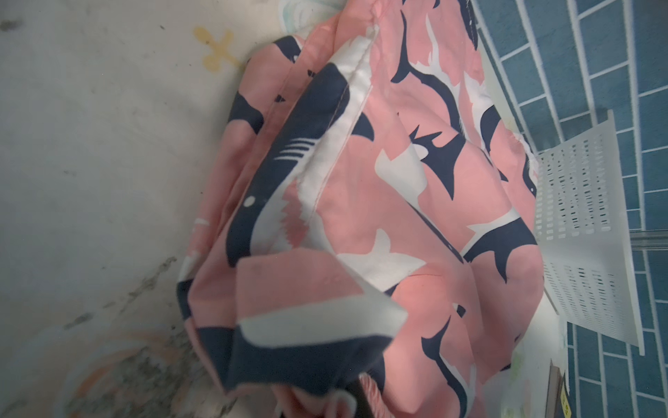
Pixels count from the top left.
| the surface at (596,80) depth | 0.363 m |
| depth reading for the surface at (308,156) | 0.091 m |
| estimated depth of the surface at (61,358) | 0.067 m |
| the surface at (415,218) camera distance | 0.142 m |
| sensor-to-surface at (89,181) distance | 0.077 m |
